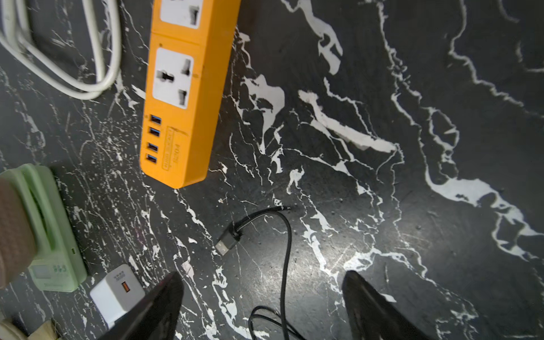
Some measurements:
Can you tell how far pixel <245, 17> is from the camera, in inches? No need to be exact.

6 inches

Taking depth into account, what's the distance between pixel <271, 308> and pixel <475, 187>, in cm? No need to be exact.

18 centimetres

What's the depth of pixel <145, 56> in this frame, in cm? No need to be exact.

18 centimetres

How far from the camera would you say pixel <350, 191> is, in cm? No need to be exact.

14 centimetres

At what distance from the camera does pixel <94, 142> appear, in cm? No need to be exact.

23 centimetres

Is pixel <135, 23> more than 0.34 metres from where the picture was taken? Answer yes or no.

no

